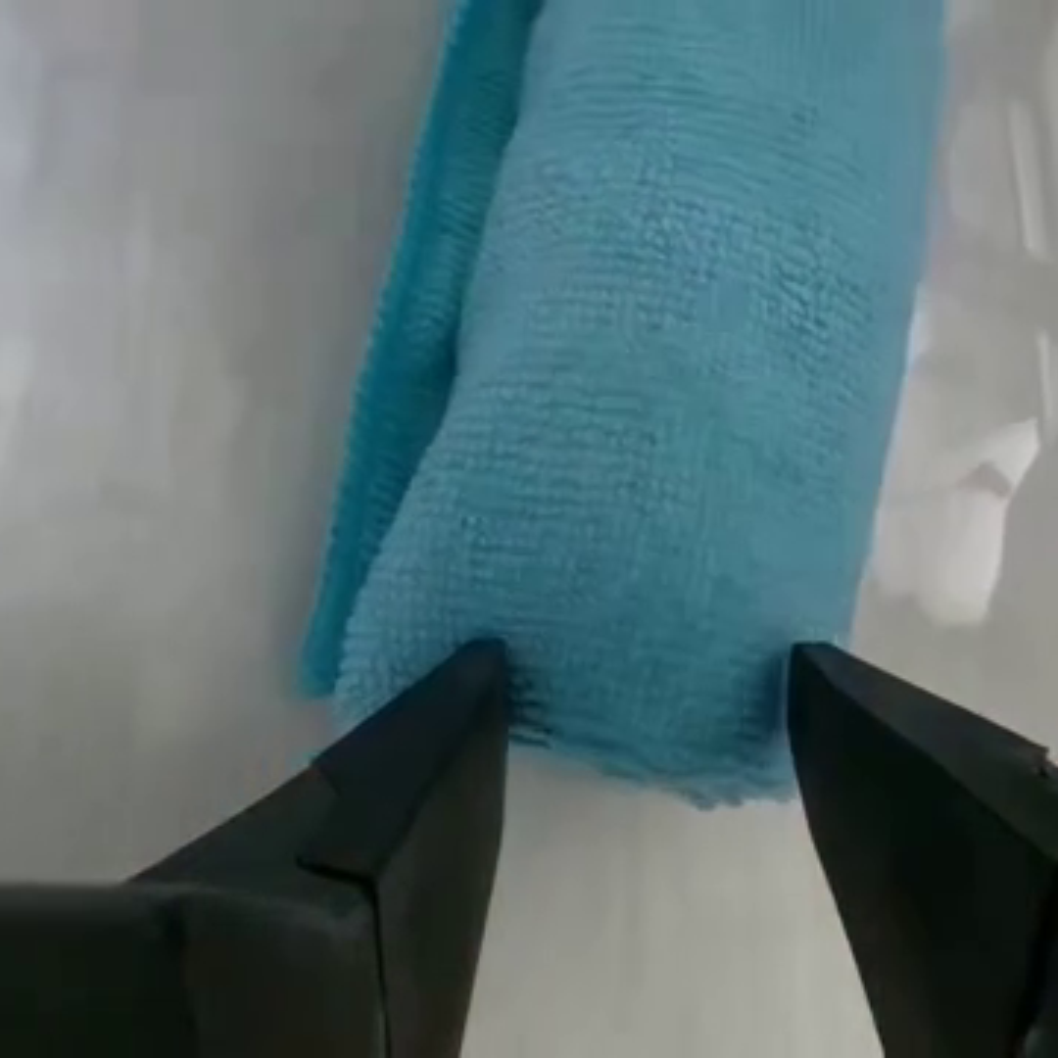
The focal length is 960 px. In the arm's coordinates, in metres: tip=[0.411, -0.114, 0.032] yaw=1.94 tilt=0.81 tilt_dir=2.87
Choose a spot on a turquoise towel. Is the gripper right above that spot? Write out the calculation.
Turquoise towel: pixel (630, 383)
Spot straight below the gripper: (651, 704)
Offset right in the image: about -0.009 m
Offset up in the image: about 0.034 m
Image right, in the arm's axes = (cos(yaw), sin(yaw)) = (cos(1.94), sin(1.94)) = (-0.361, 0.933)
Image up, in the arm's axes = (-sin(yaw), cos(yaw)) = (-0.933, -0.361)
Move = offset right * image right + offset up * image up = -0.009 * (-0.361, 0.933) + 0.034 * (-0.933, -0.361) = (-0.028, -0.021) m
Target = tip + move = (0.411, -0.114) + (-0.028, -0.021) = (0.383, -0.135) m
Distance to move = sqrt((-0.028)^2 + (-0.021)^2) = 0.035 m
Lined up (within 0.02 m)? 0.035 >= 0.02, so no
